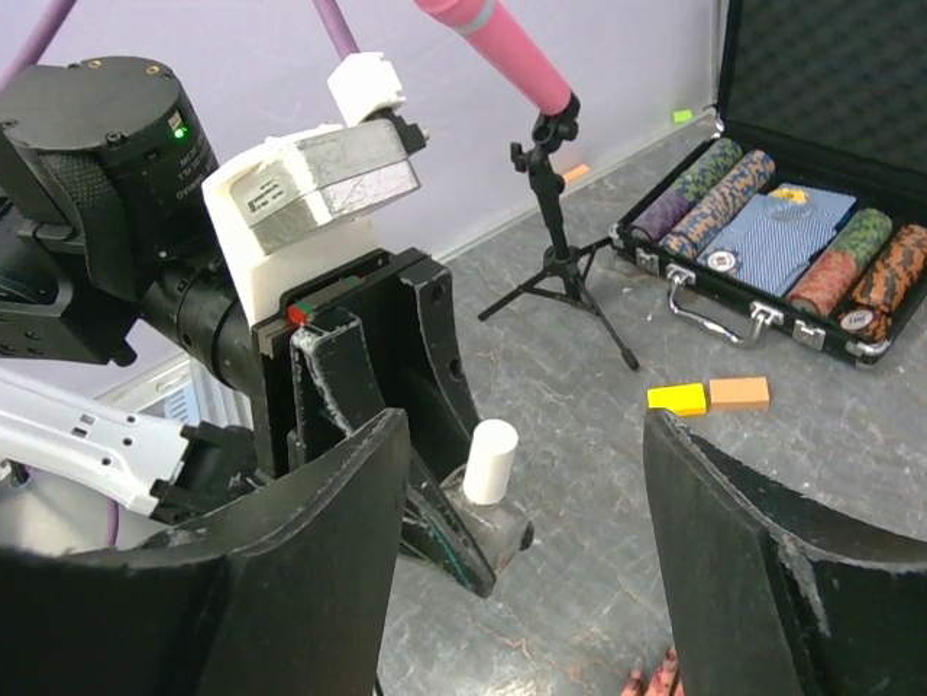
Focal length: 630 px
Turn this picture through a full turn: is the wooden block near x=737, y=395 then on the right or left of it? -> right
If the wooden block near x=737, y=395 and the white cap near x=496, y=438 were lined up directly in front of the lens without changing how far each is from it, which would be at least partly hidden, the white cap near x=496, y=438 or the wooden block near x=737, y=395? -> the wooden block
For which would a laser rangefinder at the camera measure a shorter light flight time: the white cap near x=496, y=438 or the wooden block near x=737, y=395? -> the white cap
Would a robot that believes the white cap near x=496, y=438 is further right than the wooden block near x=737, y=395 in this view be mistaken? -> yes
